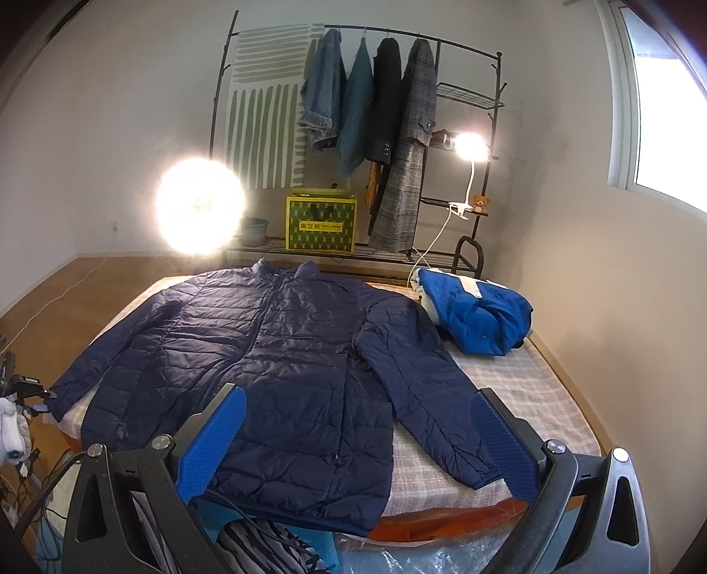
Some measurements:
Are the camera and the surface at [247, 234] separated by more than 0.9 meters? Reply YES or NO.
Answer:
YES.
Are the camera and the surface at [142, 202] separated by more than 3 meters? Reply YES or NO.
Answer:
NO.
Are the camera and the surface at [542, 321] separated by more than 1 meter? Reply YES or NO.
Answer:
YES.
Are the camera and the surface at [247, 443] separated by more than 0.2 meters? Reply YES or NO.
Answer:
YES.
